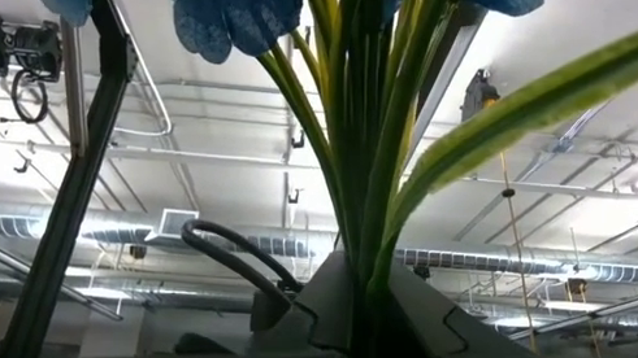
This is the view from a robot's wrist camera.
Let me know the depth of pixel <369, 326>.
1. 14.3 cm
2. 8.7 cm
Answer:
2
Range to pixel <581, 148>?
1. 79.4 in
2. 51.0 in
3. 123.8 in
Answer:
3
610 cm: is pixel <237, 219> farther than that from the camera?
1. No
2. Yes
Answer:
1
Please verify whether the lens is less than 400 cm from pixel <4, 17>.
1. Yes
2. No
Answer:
1
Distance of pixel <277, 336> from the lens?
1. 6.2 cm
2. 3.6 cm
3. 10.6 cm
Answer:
1
